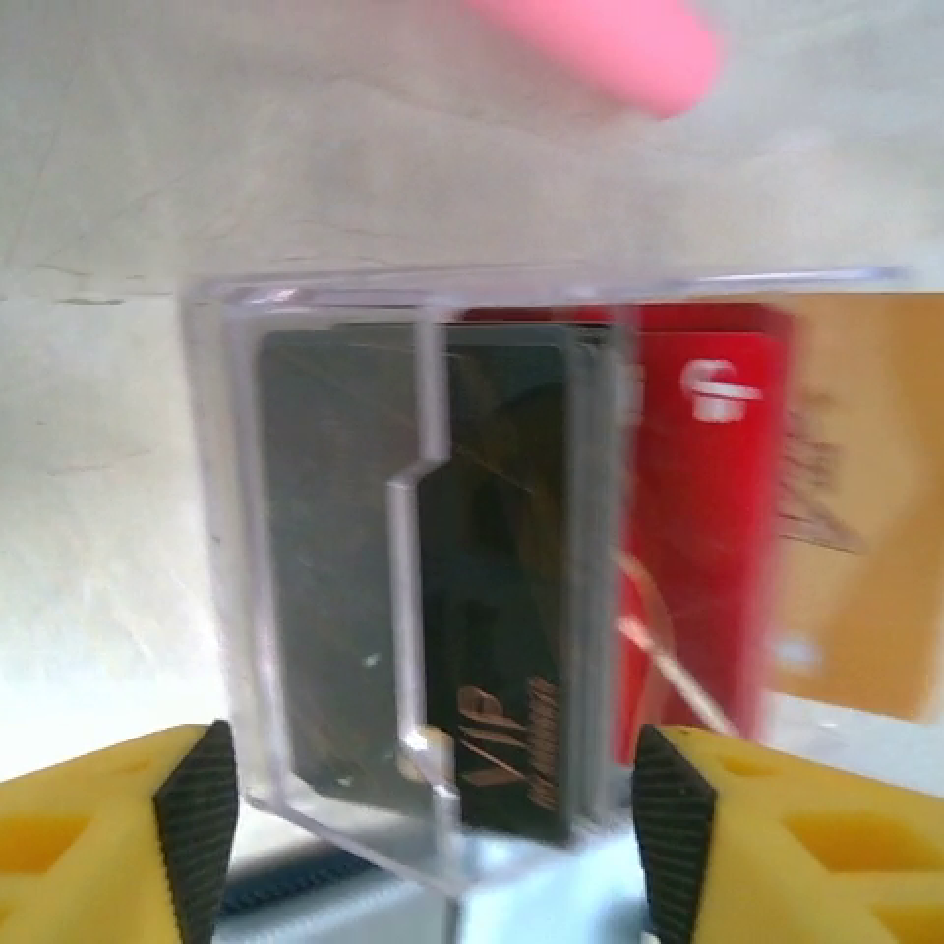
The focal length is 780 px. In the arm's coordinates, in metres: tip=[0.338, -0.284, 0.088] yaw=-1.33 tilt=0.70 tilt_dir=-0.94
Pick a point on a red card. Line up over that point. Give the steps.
Red card: pixel (707, 512)
Going straight down, the gripper lands at: (210, 602)
Gap right in the image ≈ 0.068 m
Gap up in the image ≈ 0.018 m
Image right, in the arm's axes = (cos(yaw), sin(yaw)) = (cos(-1.33), sin(-1.33)) = (0.238, -0.971)
Image up, in the arm's axes = (-sin(yaw), cos(yaw)) = (0.971, 0.238)
Move = gap right · image right + gap up · image up = 0.068 · (0.238, -0.971) + 0.018 · (0.971, 0.238) = (0.034, -0.062) m
Target = tip + move = (0.338, -0.284) + (0.034, -0.062) = (0.372, -0.346) m
Length of the move = √(0.034² + (-0.062)²) = 0.071 m
Already lined up (within 0.02 m)? 0.071 ≥ 0.02, so no
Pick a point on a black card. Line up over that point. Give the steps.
Black card: pixel (480, 571)
Going straight down, the gripper lands at: (210, 602)
Gap right in the image ≈ 0.029 m
Gap up in the image ≈ 0.012 m
Image right, in the arm's axes = (cos(yaw), sin(yaw)) = (cos(-1.33), sin(-1.33)) = (0.238, -0.971)
Image up, in the arm's axes = (-sin(yaw), cos(yaw)) = (0.971, 0.238)
Move = gap right · image right + gap up · image up = 0.029 · (0.238, -0.971) + 0.012 · (0.971, 0.238) = (0.019, -0.025) m
Target = tip + move = (0.338, -0.284) + (0.019, -0.025) = (0.357, -0.309) m
Length of the move = √(0.019² + (-0.025)²) = 0.031 m
Already lined up (within 0.02 m)? 0.031 ≥ 0.02, so no
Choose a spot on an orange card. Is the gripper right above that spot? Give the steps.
Orange card: pixel (884, 494)
Going straight down, the gripper lands at: (210, 602)
Gap right in the image ≈ 0.106 m
Gap up in the image ≈ 0.018 m
Image right, in the arm's axes = (cos(yaw), sin(yaw)) = (cos(-1.33), sin(-1.33)) = (0.238, -0.971)
Image up, in the arm's axes = (-sin(yaw), cos(yaw)) = (0.971, 0.238)
Move = gap right · image right + gap up · image up = 0.106 · (0.238, -0.971) + 0.018 · (0.971, 0.238) = (0.043, -0.099) m
Target = tip + move = (0.338, -0.284) + (0.043, -0.099) = (0.381, -0.383) m
Length of the move = √(0.043² + (-0.099)²) = 0.108 m
Lined up (within 0.02 m)? 0.108 ≥ 0.02, so no
